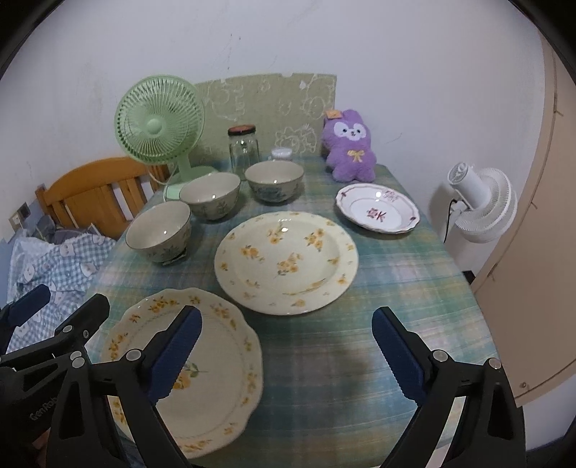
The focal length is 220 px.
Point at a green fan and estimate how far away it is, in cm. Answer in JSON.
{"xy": [158, 122], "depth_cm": 34.4}
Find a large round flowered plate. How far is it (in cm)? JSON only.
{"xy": [283, 262], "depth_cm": 34.0}
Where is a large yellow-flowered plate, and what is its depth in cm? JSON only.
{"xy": [212, 399], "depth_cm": 18.8}
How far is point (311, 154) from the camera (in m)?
0.648
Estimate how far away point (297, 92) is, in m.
0.516
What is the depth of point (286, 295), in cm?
27.3
